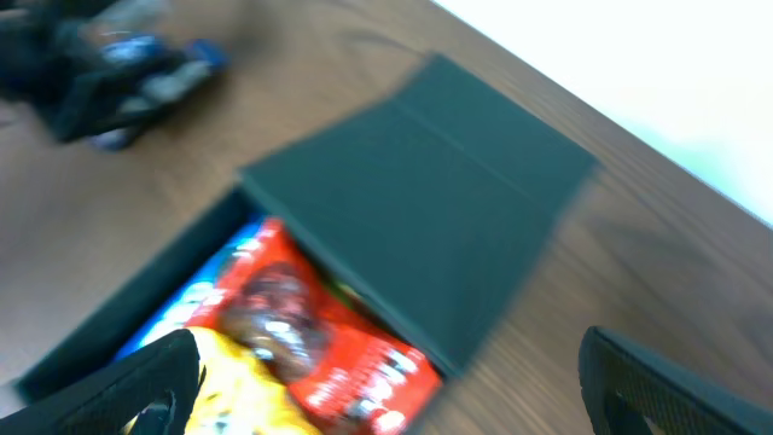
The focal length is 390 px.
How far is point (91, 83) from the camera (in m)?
0.27
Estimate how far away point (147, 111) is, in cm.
35.8
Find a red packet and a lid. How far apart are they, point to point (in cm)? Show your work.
Red packet: pixel (360, 380), depth ≈ 24.5 cm
Lid: pixel (419, 193), depth ≈ 31.9 cm
Offset in the image plane ≈ 12.8 cm
Depth offset = 31.9 - 24.5 = 7.4 cm
Distance = sqrt(offset in the image plane^2 + depth offset^2) = sqrt(12.8^2 + 7.4^2) = 14.8 cm
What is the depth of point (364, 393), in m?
0.25
